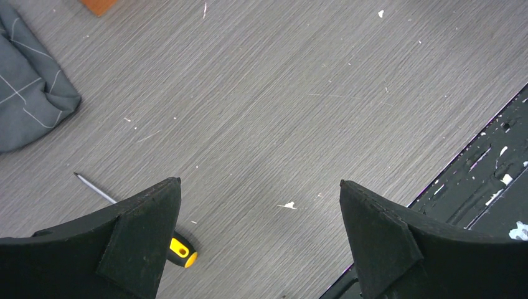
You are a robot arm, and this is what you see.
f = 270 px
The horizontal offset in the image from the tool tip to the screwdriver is 9.0 cm to the left.
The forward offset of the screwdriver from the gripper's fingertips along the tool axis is 2.2 cm.
